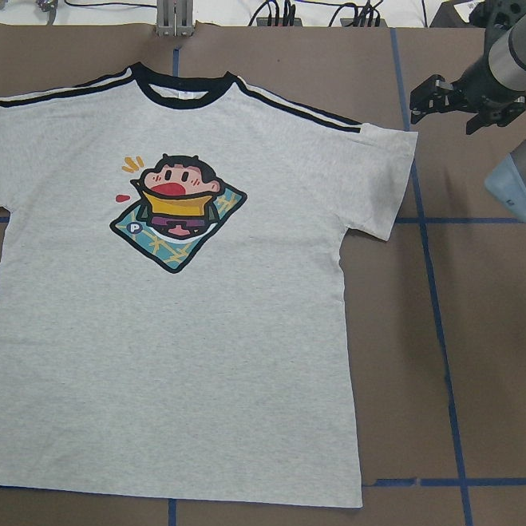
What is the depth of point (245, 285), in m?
0.856
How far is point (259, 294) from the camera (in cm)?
85.5
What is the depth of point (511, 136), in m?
0.968
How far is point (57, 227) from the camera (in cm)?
89.0
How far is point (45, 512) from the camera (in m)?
0.740
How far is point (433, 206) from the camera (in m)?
0.909
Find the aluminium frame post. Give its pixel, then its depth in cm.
(175, 17), 99.2 cm
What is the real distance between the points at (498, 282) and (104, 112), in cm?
70.0
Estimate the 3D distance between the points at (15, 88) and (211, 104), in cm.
34.7
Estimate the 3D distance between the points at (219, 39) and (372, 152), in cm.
35.3
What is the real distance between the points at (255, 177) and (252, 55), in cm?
25.9
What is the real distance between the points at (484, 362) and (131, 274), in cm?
54.2
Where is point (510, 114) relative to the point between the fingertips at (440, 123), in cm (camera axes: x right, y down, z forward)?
6.4, 1.0, -7.7
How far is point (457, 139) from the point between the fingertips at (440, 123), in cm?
10.8
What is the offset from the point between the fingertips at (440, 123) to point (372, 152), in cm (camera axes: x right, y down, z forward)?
-8.5, 2.9, 6.8
